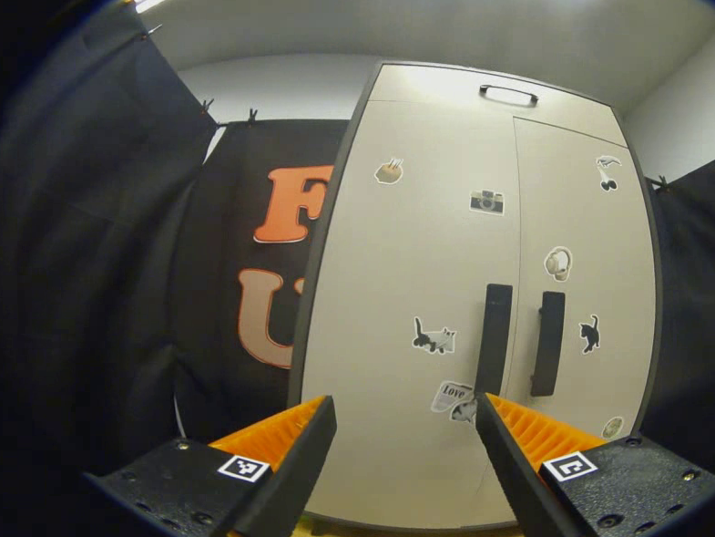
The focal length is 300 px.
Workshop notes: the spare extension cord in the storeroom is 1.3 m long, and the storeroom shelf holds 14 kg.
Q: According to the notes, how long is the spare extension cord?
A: 1.3 m
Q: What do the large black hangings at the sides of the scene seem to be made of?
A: They seem to be made of fabric.
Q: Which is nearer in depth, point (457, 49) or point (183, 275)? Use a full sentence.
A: Of point (457, 49) and point (183, 275), the lower depth value goes to point (183, 275).
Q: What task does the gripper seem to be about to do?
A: Possibly opening a cabinet door
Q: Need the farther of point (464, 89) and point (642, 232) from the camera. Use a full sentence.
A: In terms of distance to the camera, between point (464, 89) and point (642, 232) the larger belongs to point (464, 89).
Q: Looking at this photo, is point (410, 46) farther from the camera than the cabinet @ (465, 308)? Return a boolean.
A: true
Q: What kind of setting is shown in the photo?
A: Indoors, in a black-curtained area
